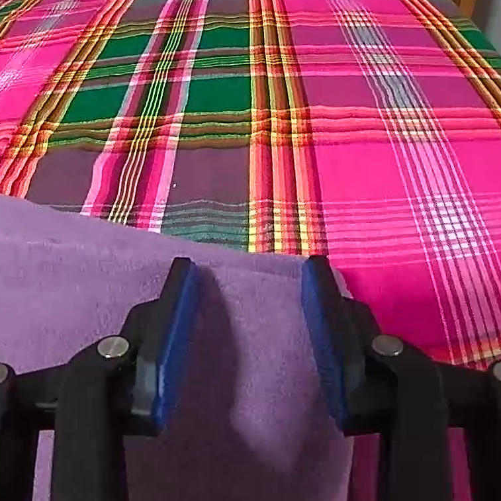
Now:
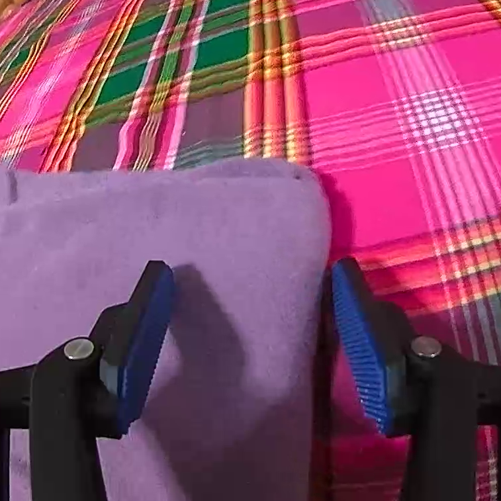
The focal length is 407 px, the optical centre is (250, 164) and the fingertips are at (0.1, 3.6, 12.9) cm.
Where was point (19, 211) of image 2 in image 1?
out of view
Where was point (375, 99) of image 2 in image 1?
[391, 193]
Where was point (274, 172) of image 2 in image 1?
[302, 273]
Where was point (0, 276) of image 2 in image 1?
out of view
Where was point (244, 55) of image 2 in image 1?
[245, 108]
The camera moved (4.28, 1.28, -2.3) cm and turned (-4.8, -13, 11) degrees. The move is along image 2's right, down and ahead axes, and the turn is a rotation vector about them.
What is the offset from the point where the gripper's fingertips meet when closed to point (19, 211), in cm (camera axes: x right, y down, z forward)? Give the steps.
Match in image 1: out of view, so can't triangulate
Estimated depth ≈ 17.1 cm
Right of the camera ≈ -11.0 cm
Down from the camera ≈ 2.3 cm
Offset = (right, down, depth) − fingertips = (-11.0, 2.3, 17.1) − (0.1, 3.6, 12.9) = (-11.1, -1.3, 4.2) cm
Between the fingers? no
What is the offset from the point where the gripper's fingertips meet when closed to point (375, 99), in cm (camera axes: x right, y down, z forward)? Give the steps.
Match in image 1: (391, 193)
Lens distortion: small
With the camera's turn undone = (391, 193) rotated by (4.8, 13, -11) degrees = (505, 120)
Disparity in x = 505 − 375 = 130 px
Pixels from centre = 505 − 250 = 255 px
Depth = (focal length × move right − pixels from centre × move ahead) ÷ disparity = (407 × 4.28 − 255 × (-2.3)) ÷ 130 = (1741.96 − (-586.5)) ÷ 130 = 2328.46 ÷ 130 = 17.9 cm
Right of the camera ≈ 5.7 cm
Down from the camera ≈ -3.0 cm
Offset = (right, down, depth) − fingertips = (5.7, -3.0, 17.9) − (0.1, 3.6, 12.9) = (5.6, -6.6, 5.0) cm
Between the fingers? no
